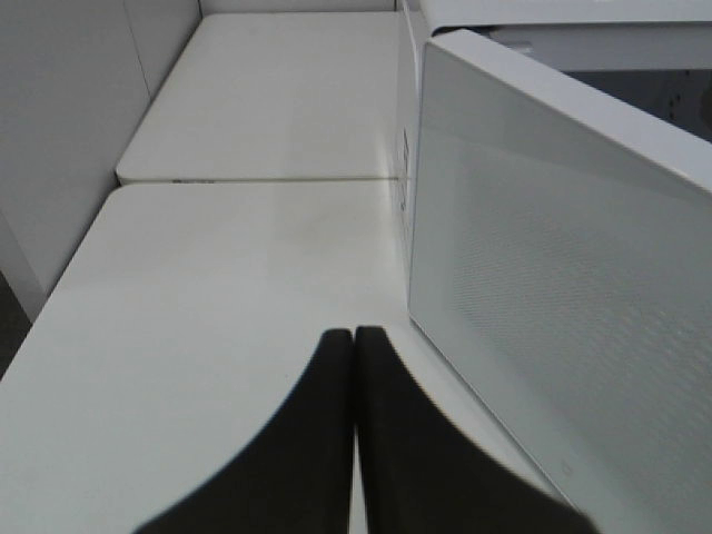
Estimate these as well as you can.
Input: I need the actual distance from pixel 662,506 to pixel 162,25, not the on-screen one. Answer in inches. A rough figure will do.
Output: It's about 34in.
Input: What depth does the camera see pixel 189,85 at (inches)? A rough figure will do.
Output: Maybe 33in.
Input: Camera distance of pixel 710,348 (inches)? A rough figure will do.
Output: 9in, roughly.
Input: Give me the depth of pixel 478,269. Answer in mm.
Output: Roughly 357mm.
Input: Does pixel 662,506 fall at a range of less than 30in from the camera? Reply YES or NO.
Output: YES
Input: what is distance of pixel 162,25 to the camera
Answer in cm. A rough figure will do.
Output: 84cm.
